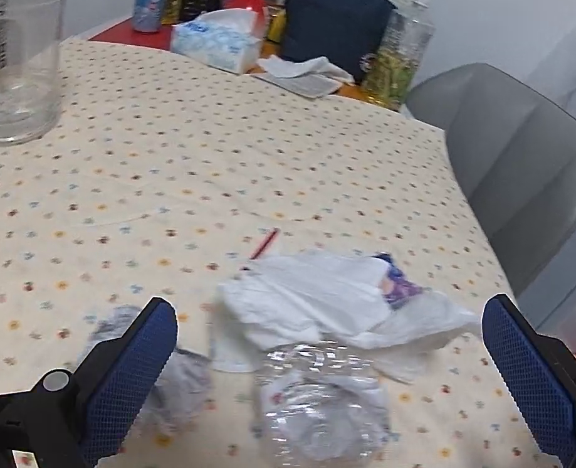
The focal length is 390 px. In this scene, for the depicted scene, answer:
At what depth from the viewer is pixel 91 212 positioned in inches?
11.45

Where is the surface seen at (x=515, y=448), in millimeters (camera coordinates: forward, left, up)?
(223, -165, -170)

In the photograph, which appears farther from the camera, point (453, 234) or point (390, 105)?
point (390, 105)

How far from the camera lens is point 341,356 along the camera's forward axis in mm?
209

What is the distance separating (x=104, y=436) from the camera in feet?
0.229

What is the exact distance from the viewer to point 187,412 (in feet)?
0.665

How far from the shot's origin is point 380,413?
20.2 cm

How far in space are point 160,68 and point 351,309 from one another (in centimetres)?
48.9

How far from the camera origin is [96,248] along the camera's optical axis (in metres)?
0.268

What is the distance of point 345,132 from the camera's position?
1.755 ft

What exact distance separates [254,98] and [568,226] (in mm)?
573

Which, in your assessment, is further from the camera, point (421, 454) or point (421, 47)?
point (421, 47)

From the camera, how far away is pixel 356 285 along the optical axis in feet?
0.855

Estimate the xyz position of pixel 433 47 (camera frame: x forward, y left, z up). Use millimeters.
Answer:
(981, -423, 545)

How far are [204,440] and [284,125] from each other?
40.8cm

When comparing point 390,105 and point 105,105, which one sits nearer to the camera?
point 105,105

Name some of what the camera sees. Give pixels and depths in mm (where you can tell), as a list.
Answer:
- crumpled paper ball [184,387]: 198 mm
- white plastic bag [328,299]: 231 mm
- crushed clear bottle [322,412]
- purple wrapper [400,287]: 301 mm

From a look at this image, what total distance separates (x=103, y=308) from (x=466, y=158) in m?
0.765
